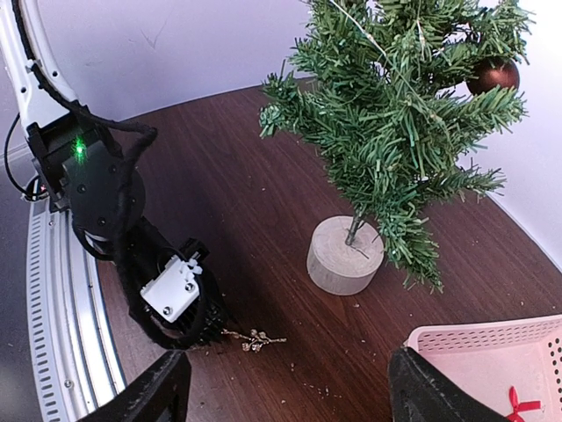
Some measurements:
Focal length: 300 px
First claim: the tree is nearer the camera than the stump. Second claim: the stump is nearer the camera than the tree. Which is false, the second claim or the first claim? the second claim
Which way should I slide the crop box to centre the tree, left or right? right
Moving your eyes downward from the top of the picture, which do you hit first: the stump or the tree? the tree
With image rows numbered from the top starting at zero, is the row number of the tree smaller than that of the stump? yes
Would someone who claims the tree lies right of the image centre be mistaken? no
